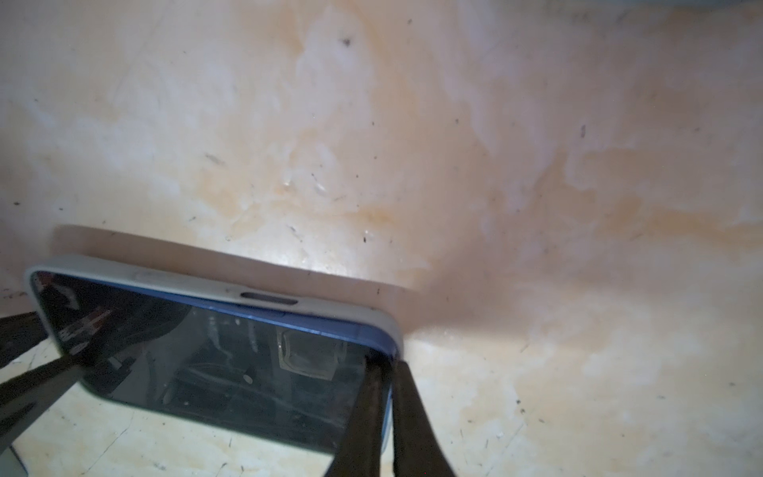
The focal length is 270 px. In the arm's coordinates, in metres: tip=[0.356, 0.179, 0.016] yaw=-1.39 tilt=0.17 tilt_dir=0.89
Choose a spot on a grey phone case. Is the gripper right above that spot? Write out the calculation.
Grey phone case: pixel (165, 278)
Spot straight below the gripper: (388, 348)
Error right in the image: about -0.084 m
Error up in the image: about 0.030 m
Image right, in the arm's axes = (cos(yaw), sin(yaw)) = (cos(-1.39), sin(-1.39)) = (0.180, -0.984)
Image up, in the arm's axes = (-sin(yaw), cos(yaw)) = (0.984, 0.180)
Move = error right * image right + error up * image up = -0.084 * (0.180, -0.984) + 0.030 * (0.984, 0.180) = (0.014, 0.088) m
New position = tip + move = (0.356, 0.179) + (0.014, 0.088) = (0.370, 0.267) m
Distance to move = sqrt(0.014^2 + 0.088^2) = 0.089 m
Lined up (within 0.02 m)? 0.089 >= 0.02, so no
